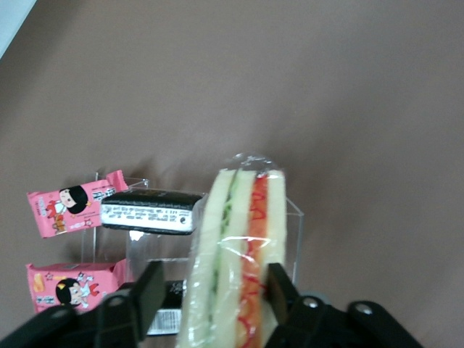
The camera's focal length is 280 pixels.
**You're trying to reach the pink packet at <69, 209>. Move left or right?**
Left.

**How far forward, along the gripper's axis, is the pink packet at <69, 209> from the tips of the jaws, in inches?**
5.9in.

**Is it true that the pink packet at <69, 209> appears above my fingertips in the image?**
Yes.

